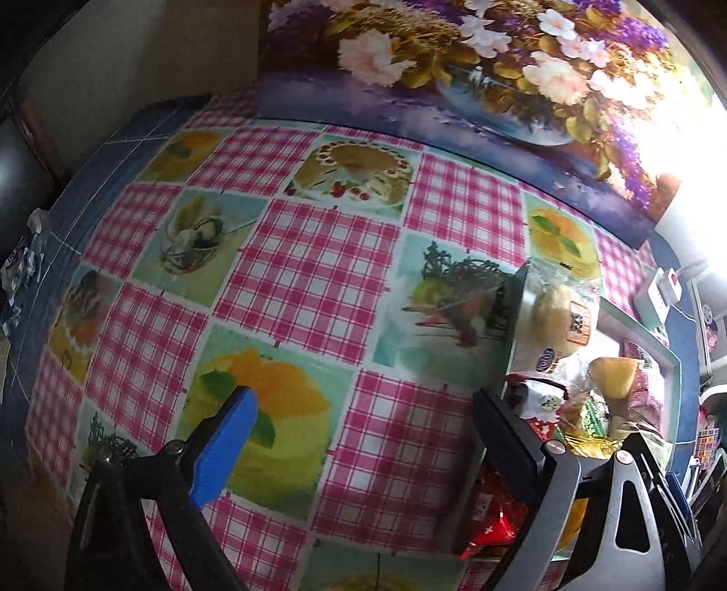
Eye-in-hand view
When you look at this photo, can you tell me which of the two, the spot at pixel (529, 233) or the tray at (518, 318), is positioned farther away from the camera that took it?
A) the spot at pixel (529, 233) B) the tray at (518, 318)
A) the spot at pixel (529, 233)

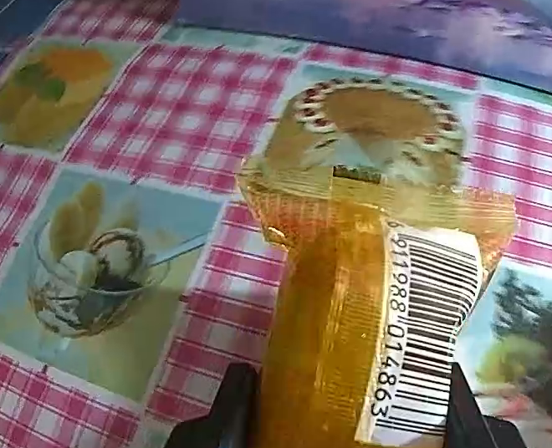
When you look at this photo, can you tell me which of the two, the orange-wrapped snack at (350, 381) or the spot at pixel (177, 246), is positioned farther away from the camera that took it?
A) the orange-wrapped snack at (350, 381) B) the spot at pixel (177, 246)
B) the spot at pixel (177, 246)

